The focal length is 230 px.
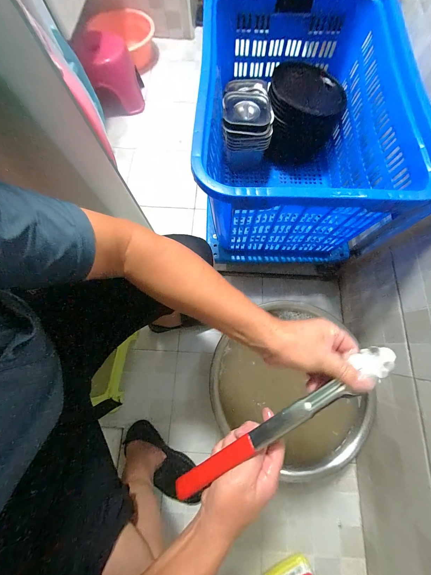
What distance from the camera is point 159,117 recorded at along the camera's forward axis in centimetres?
105.7

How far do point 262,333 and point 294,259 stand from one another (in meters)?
0.470

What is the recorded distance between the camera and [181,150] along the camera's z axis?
103.7 cm

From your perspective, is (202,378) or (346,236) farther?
(202,378)

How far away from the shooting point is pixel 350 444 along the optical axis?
0.618m

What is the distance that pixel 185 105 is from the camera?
106.8 centimetres

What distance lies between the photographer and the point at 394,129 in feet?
1.568

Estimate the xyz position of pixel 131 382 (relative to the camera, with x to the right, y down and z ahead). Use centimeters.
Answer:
(-29.2, 32.6, 82.8)

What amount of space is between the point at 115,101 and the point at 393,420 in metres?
1.709

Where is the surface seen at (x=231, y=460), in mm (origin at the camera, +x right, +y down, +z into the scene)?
(22, 224, 311)

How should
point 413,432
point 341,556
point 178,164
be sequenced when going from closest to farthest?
point 413,432 → point 341,556 → point 178,164

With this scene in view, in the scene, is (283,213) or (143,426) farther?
(143,426)

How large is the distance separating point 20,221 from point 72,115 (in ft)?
0.718

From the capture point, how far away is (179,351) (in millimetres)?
834

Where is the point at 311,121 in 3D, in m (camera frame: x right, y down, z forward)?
(0.305, -0.527, 0.670)

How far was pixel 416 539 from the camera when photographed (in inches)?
19.85

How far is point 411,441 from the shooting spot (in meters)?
0.539

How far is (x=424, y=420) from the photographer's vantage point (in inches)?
19.66

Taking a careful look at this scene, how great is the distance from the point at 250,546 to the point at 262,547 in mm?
36

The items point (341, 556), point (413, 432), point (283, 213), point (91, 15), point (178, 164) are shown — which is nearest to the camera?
point (283, 213)

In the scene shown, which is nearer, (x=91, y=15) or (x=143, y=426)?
(x=143, y=426)

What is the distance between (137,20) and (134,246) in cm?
180.3

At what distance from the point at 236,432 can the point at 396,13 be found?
0.964m
